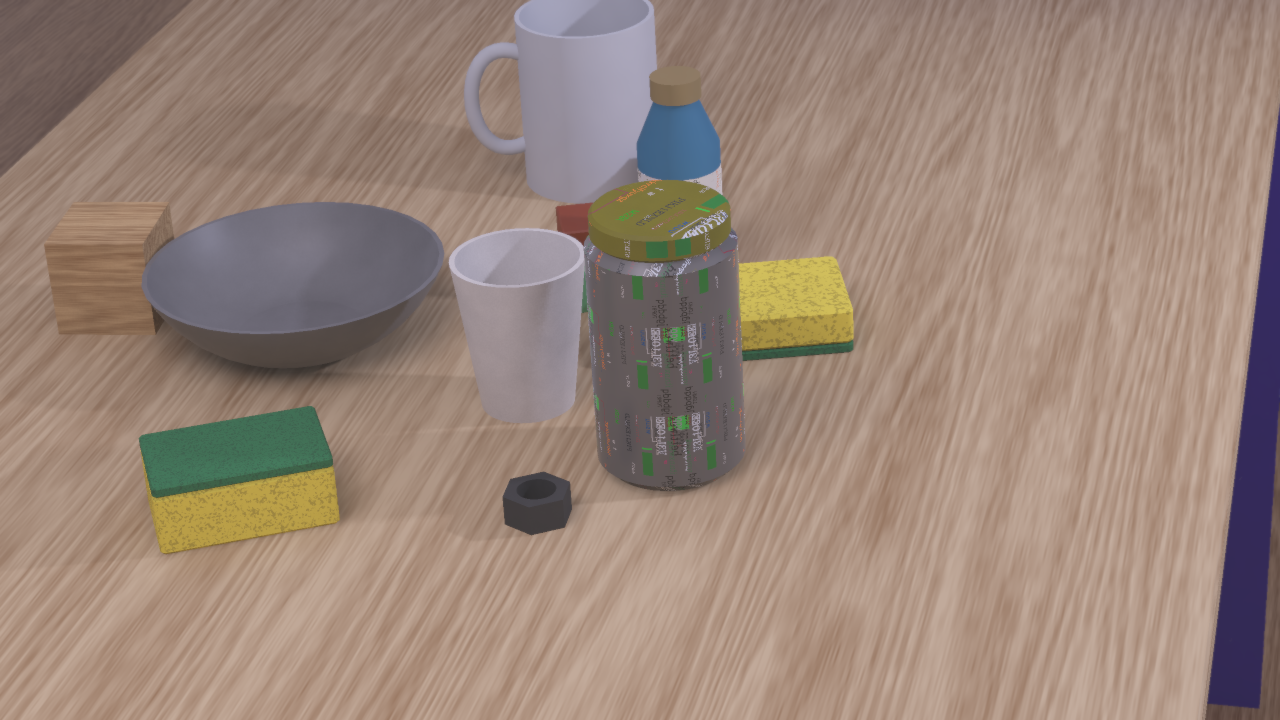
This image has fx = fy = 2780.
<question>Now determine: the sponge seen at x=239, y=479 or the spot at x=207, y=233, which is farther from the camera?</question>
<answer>the spot at x=207, y=233</answer>
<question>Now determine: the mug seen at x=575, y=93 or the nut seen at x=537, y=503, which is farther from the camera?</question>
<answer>the mug</answer>
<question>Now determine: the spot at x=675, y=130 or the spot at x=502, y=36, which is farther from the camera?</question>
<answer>the spot at x=502, y=36</answer>
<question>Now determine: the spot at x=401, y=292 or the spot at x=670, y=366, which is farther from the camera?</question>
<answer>the spot at x=401, y=292</answer>
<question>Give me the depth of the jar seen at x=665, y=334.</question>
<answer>approximately 4.6 feet</answer>
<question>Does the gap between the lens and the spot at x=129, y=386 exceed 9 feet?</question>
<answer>no</answer>
